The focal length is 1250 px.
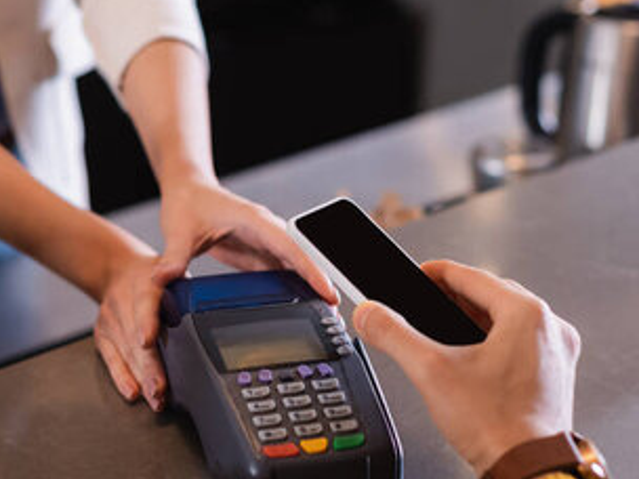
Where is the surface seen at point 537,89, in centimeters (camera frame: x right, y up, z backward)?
(27, 19, -158)

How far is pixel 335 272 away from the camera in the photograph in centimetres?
81

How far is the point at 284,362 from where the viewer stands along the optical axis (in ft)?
2.48

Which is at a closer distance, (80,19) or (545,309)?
(545,309)

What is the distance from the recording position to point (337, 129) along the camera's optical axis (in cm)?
351

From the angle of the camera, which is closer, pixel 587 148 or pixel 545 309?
pixel 545 309

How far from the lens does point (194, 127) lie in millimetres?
1168

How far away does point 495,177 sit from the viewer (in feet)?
5.01

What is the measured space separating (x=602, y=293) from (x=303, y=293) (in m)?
0.28

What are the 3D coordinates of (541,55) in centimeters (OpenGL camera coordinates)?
(28, 23, -157)

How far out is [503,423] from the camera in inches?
26.6

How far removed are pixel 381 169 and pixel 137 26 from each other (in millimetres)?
488

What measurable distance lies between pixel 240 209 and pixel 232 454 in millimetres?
295

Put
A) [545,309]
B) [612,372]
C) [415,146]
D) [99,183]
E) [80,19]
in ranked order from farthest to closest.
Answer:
1. [99,183]
2. [415,146]
3. [80,19]
4. [612,372]
5. [545,309]

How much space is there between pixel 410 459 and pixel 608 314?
9.9 inches

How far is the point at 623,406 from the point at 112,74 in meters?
0.66

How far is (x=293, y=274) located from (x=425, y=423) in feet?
0.44

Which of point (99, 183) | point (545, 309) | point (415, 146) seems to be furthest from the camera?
point (99, 183)

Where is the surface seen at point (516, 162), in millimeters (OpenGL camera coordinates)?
(250, 98, -1608)

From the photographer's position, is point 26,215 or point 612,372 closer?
point 612,372

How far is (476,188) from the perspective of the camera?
1.59 metres

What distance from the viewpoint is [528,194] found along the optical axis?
1.17 meters

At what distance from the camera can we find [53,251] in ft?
3.54
